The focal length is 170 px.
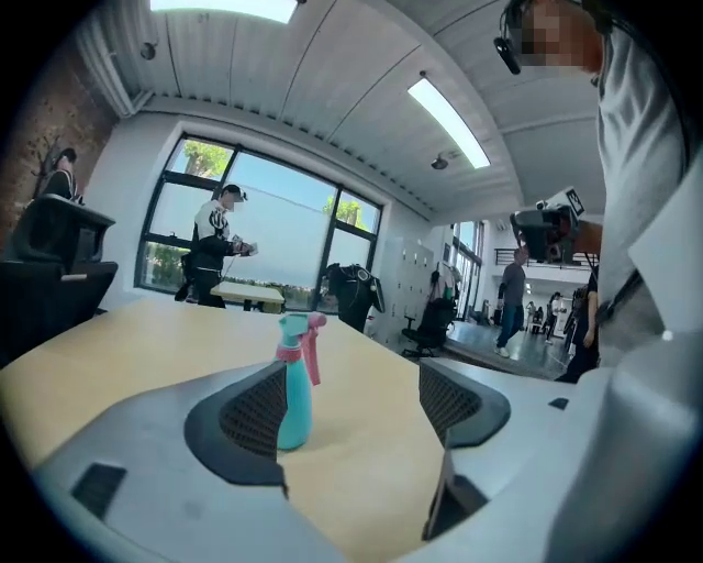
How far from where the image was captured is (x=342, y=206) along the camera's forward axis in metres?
2.782

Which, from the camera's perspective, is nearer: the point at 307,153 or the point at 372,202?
the point at 307,153

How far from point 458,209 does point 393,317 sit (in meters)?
2.532

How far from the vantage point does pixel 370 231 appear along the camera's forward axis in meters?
3.138

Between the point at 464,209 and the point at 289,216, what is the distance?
3212 mm

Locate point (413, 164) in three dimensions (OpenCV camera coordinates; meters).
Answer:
(0.895, -1.769, 2.156)

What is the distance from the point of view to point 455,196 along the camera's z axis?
2.610 metres

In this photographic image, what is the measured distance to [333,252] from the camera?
277.9 cm

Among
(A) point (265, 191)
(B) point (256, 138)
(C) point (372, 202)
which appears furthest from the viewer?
(C) point (372, 202)

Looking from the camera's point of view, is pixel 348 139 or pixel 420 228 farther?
pixel 420 228

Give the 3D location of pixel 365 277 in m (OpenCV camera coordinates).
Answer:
(0.137, -0.033, 2.169)

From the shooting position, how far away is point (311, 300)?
2697mm

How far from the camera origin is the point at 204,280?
1.080m

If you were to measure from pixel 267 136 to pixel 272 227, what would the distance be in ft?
4.278

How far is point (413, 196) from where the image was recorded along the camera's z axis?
3055mm

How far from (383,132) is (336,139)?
69.0 centimetres

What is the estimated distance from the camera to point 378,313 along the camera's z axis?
9.016 feet

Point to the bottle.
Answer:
[292, 396]
